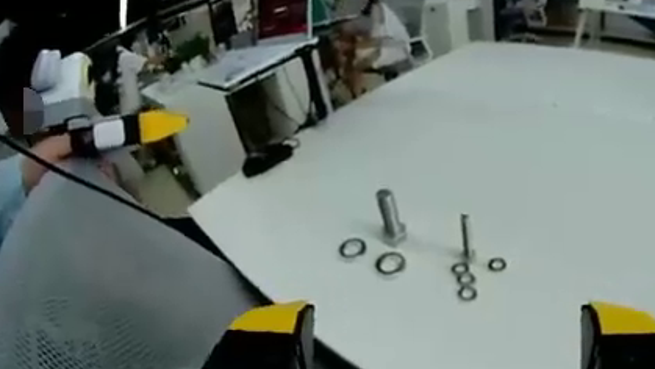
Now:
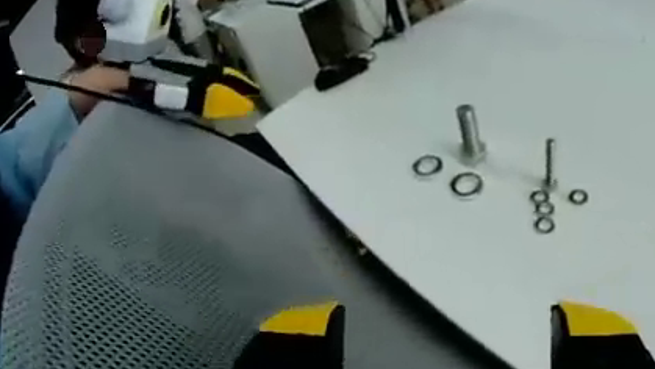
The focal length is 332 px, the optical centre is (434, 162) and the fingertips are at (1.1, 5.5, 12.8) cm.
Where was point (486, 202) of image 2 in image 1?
[409, 278]
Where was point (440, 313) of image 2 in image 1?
out of view
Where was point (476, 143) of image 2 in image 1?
[396, 224]
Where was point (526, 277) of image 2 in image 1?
[453, 343]
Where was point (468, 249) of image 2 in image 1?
[395, 323]
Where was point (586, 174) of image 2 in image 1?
[503, 242]
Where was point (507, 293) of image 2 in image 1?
[436, 359]
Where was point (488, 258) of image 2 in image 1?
[415, 330]
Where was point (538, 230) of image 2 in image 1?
[461, 298]
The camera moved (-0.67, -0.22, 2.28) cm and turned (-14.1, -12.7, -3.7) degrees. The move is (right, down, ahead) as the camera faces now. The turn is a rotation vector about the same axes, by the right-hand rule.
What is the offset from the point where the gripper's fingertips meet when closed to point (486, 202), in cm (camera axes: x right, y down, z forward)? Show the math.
Same point in image 1: (409, 278)
Lens distortion: small
Corrected for the turn = (409, 278) rotated by (14.1, 12.7, 3.7) degrees = (478, 193)
Disparity in y = 193 − 202 = -9 px, too small to triangulate
Depth by eye ≈ 33.0 cm
Right of the camera = (x − centre x) × depth ÷ focal length = (486 − 434) × 33.0 ÷ 332 = 5.2 cm
Down from the camera = (y − centre y) × depth ÷ focal length = (202 − 162) × 33.0 ÷ 332 = 4.0 cm
From the fingertips = (right, down, depth) − fingertips = (5.2, 4.0, 33.0) − (1.1, 5.5, 12.8) = (4.1, -1.5, 20.2) cm
Would closing now pinch that exact spot? no
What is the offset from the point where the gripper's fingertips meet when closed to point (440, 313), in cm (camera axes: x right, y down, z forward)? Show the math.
Same point in image 1: out of view, so can't triangulate
Depth by eye ≈ 25.8 cm
Right of the camera ≈ 0.5 cm
Down from the camera ≈ 12.6 cm
From the fingertips = (right, down, depth) − fingertips = (0.5, 12.6, 25.8) − (1.1, 5.5, 12.8) = (-0.6, 7.1, 13.0) cm
Would closing now pinch that exact spot? no
